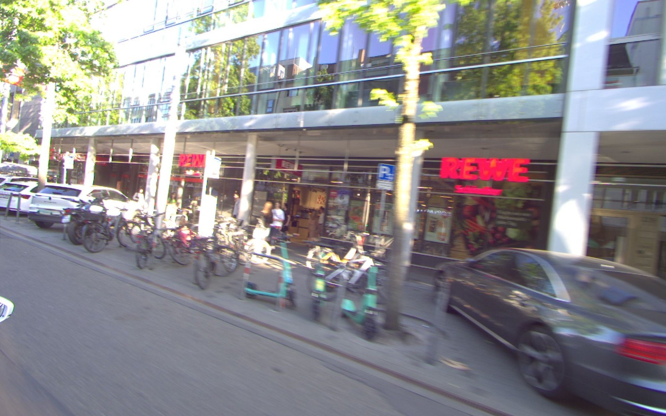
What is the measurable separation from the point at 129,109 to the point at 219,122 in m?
6.89

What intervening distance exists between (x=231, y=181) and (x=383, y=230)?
29.0 ft

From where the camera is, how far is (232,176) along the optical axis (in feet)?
58.3

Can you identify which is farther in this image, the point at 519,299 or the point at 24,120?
the point at 24,120

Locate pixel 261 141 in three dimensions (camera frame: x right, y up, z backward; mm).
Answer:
(-2863, 2829, -13329)

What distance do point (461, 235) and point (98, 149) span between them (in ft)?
76.7

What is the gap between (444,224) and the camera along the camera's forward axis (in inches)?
473

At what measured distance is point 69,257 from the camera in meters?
7.90

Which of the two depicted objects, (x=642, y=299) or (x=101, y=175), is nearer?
(x=642, y=299)

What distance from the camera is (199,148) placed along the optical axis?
16886 millimetres

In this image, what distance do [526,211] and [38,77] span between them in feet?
59.9

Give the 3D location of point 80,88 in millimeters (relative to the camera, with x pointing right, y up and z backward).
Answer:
(-9655, 4703, -12992)

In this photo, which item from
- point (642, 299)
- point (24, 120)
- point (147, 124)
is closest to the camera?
point (642, 299)

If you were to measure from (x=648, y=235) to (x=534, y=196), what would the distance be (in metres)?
2.86

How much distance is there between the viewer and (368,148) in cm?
1210

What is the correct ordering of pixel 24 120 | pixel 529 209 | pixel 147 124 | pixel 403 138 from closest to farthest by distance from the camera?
1. pixel 403 138
2. pixel 529 209
3. pixel 147 124
4. pixel 24 120

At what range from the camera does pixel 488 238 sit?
1122 centimetres

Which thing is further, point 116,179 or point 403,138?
point 116,179

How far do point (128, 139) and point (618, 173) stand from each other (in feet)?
66.5

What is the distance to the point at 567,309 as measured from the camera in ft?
12.0

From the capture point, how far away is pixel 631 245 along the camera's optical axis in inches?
369

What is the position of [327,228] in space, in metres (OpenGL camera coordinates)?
(-0.27, -0.47, -14.52)

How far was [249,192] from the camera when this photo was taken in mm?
12903
